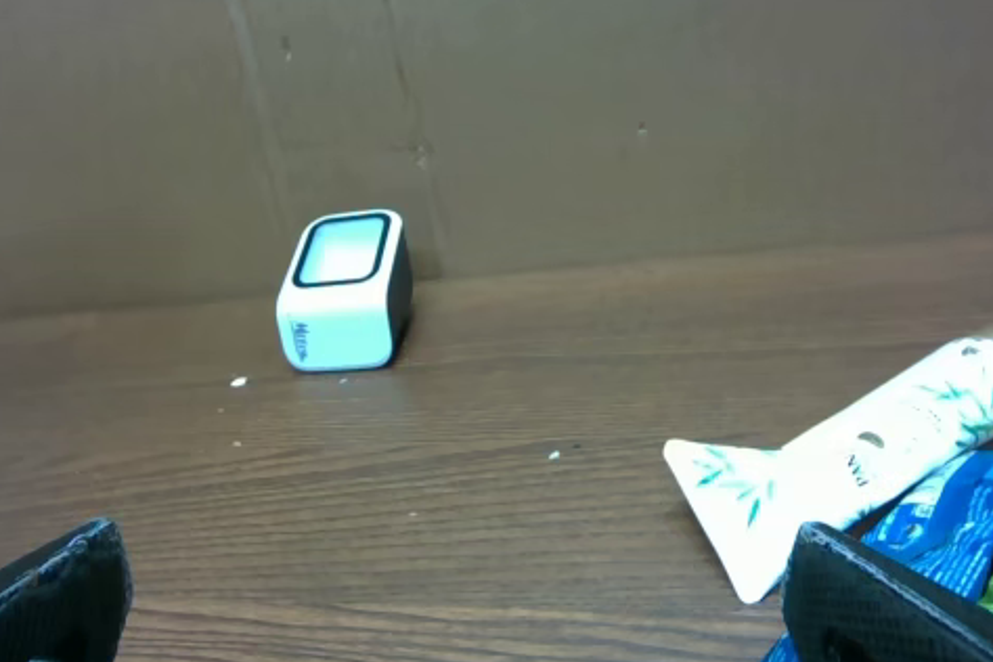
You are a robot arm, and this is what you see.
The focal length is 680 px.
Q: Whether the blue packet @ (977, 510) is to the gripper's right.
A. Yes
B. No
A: A
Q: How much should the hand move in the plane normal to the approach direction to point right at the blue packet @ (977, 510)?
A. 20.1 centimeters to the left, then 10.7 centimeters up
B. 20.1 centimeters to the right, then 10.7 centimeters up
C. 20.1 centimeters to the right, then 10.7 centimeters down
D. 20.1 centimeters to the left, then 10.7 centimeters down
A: C
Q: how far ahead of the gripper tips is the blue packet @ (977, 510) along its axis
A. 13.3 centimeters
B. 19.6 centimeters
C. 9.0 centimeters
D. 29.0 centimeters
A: A
